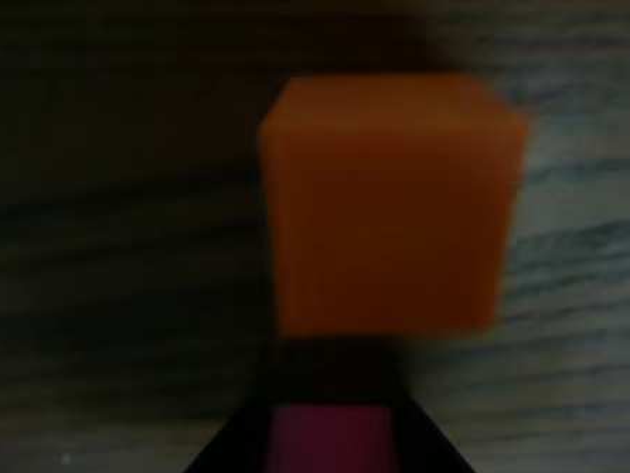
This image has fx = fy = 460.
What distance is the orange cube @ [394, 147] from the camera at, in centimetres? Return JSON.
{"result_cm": 4.6}

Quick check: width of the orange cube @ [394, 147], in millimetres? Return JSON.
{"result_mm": 26}

